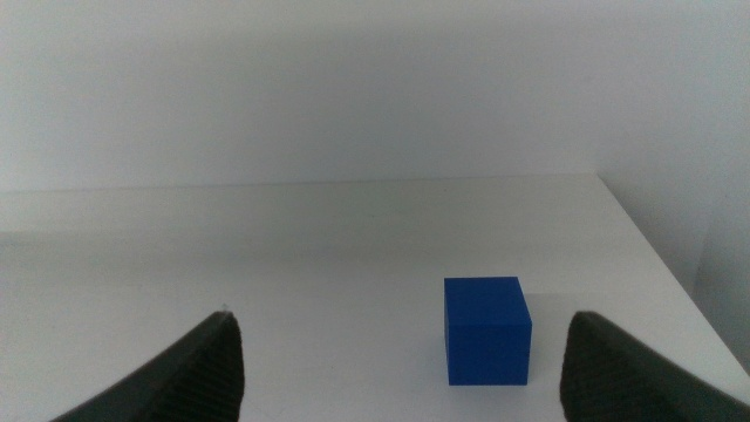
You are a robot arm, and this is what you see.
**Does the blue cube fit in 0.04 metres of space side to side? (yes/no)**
no

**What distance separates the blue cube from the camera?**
0.319 metres

